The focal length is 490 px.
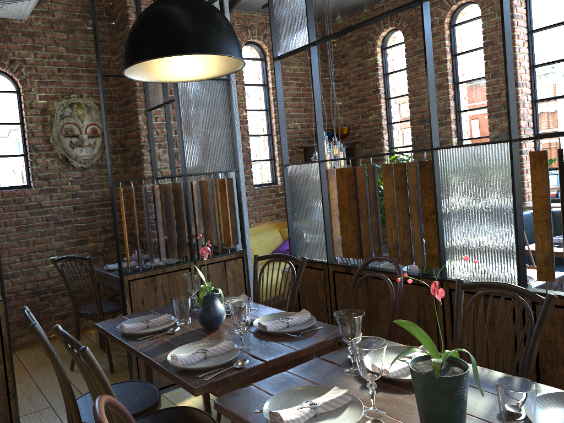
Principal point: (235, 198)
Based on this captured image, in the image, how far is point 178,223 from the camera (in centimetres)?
330

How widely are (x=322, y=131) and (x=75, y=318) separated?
2.36m

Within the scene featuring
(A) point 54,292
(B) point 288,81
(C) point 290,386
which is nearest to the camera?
(C) point 290,386

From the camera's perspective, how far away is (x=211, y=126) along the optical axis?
345cm

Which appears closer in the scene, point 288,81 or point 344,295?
point 344,295

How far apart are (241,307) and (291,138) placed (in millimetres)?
4534

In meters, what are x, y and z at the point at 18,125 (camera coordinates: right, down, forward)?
(-2.01, -0.68, 4.48)

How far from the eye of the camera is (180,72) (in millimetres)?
2347

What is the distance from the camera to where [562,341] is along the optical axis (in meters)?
1.82

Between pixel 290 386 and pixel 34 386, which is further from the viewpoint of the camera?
pixel 34 386

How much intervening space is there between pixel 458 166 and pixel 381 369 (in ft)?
3.91

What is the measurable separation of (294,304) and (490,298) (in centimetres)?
107

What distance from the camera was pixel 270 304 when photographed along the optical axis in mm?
2740

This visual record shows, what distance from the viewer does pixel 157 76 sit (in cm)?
230

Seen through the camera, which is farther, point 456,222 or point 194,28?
point 456,222

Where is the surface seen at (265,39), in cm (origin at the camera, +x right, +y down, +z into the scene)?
(35, -195, 592)

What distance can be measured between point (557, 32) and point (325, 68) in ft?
8.67

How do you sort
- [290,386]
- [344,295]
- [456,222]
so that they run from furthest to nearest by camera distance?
[344,295] → [456,222] → [290,386]

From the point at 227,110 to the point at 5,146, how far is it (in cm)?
223

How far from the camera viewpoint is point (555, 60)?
467 centimetres

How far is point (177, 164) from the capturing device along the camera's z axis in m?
4.85

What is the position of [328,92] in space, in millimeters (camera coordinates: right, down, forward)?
(1242, -1427, 6524)

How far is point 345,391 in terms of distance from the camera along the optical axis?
1.34 meters
